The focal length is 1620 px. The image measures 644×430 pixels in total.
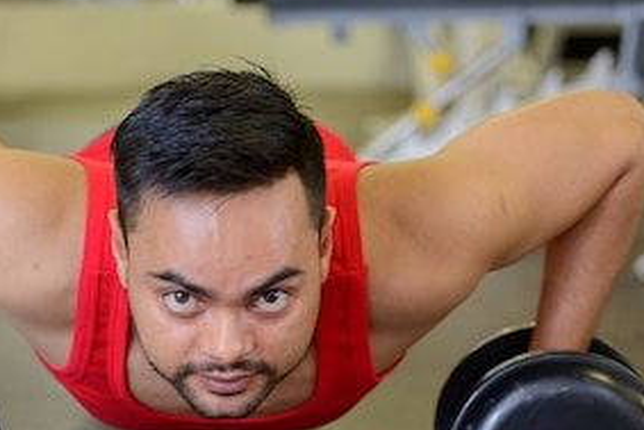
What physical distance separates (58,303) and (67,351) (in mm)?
70

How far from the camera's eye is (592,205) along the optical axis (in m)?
1.36

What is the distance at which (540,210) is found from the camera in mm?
1310

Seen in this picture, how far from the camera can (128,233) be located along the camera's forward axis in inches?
43.7

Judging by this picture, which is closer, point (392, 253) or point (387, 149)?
point (392, 253)

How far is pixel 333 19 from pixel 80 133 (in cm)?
132

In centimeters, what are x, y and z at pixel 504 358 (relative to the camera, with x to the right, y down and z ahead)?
(16, 13, 142)

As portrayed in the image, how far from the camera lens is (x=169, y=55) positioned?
6.03 meters

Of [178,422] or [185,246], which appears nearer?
[185,246]

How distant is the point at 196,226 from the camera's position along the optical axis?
1057 mm

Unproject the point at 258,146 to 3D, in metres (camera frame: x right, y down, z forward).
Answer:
(-0.04, -0.04, 1.07)

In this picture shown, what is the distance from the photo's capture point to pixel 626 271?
8.87 feet

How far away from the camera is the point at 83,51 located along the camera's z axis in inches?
236

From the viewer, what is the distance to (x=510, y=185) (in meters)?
1.29

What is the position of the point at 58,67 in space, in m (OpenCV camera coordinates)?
(-0.98, -0.55, 5.97)

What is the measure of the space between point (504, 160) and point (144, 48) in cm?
480

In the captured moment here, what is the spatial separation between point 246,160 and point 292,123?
0.06 metres

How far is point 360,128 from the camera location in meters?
4.45

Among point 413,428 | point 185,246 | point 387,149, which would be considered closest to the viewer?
point 185,246

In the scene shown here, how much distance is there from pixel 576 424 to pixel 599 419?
2 centimetres

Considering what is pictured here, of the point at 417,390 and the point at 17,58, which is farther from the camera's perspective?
the point at 17,58

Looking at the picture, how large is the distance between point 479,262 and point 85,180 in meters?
0.32

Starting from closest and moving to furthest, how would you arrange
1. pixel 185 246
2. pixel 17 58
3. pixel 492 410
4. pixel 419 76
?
1. pixel 185 246
2. pixel 492 410
3. pixel 419 76
4. pixel 17 58
